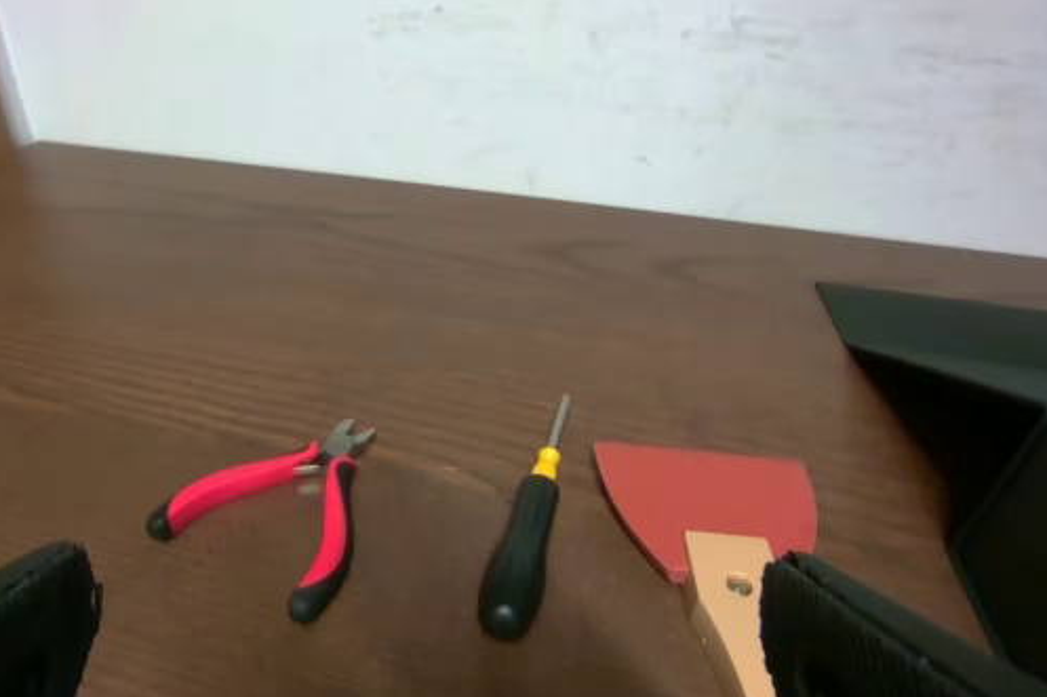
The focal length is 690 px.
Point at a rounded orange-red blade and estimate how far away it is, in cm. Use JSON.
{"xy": [677, 489], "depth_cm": 30.6}
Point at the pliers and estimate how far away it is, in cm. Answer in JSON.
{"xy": [247, 479], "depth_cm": 30.9}
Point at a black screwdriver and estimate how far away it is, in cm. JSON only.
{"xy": [515, 575], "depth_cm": 26.3}
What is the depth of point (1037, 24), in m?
0.45
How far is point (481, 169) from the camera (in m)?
0.59
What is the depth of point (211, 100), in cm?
61.7
